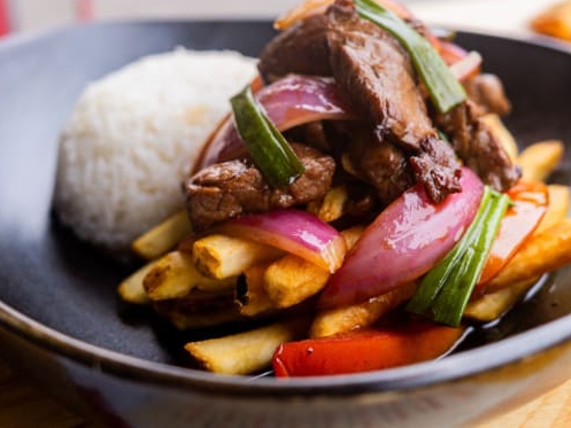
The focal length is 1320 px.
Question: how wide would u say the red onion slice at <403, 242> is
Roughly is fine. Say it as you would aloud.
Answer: two centimetres

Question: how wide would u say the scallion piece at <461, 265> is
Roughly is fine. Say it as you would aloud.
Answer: one centimetre

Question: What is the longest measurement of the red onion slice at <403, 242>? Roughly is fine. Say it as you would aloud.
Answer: six centimetres

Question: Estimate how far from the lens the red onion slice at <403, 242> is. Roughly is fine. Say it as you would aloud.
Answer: thirty-six centimetres

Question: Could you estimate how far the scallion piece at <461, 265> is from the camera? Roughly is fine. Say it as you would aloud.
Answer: thirty-six centimetres

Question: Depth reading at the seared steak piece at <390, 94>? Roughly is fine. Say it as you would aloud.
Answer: thirty-seven centimetres

